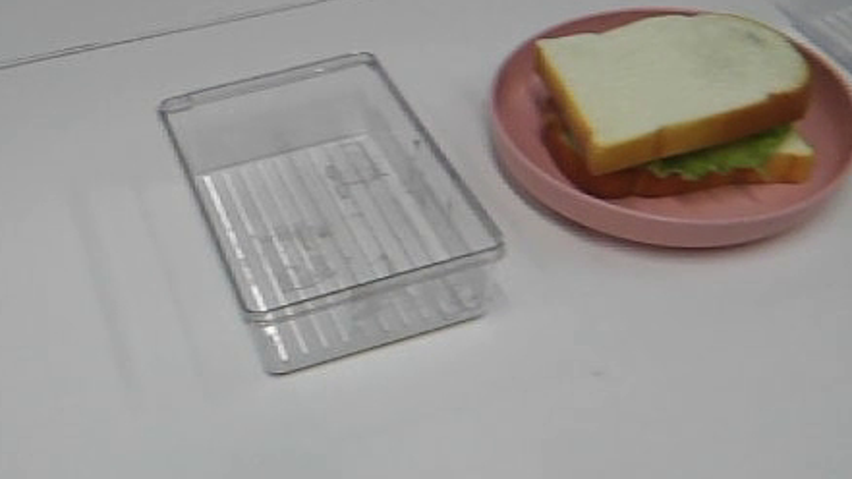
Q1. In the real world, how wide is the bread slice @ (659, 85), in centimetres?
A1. 13.9 centimetres, roughly.

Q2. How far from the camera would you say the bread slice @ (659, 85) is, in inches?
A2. It's about 20.8 inches away.

